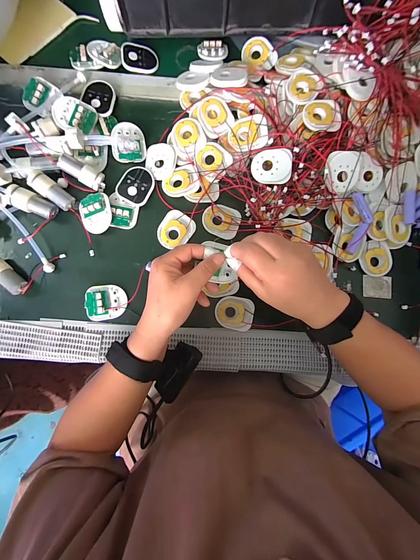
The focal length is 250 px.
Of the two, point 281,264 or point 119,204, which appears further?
point 119,204

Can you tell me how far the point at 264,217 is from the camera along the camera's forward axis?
1.274ft

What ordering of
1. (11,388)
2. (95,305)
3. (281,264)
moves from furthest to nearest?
(11,388)
(95,305)
(281,264)

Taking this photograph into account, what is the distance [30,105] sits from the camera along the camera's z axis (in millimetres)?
382

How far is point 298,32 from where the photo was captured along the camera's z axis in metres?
0.41

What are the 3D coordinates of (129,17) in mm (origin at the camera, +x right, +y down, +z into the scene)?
(-123, -398, 385)

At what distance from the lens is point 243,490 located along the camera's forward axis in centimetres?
22.2

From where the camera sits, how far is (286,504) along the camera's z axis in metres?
0.21

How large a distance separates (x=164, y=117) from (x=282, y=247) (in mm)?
310

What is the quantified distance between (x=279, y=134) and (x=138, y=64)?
0.26 m

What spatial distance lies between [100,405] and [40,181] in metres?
0.31

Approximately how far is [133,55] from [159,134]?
0.443 feet

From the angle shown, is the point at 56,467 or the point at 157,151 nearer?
the point at 56,467

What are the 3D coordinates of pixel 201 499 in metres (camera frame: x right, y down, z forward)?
(-0.007, 0.185, 0.214)

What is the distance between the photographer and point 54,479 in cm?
24.5

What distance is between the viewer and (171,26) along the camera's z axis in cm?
40.0

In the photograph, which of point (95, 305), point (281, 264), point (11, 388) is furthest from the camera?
point (11, 388)

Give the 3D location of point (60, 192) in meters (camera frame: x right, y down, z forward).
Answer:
(-0.216, -0.127, 0.368)

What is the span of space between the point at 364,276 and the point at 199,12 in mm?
487

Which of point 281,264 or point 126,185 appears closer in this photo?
point 281,264

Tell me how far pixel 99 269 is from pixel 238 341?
0.763 ft

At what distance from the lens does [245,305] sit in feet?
1.25

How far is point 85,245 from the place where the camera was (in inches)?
14.79
